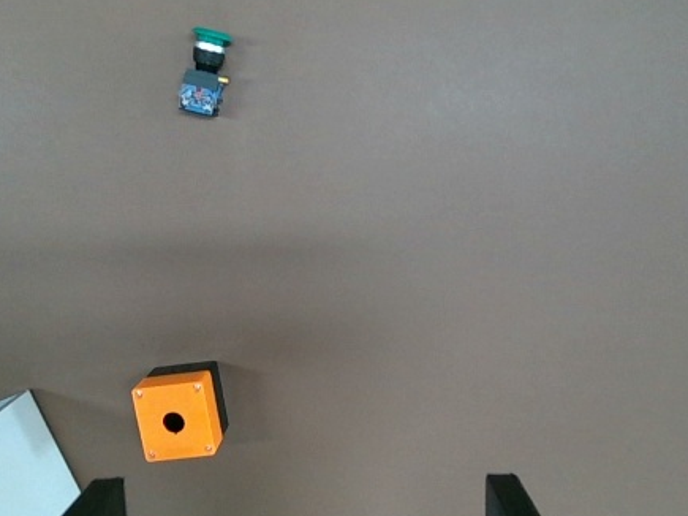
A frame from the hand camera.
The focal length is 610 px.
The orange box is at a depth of 600 millimetres.
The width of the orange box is 87 millimetres.
